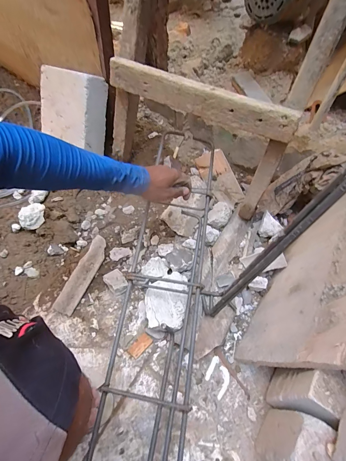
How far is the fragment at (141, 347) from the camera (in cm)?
57.7
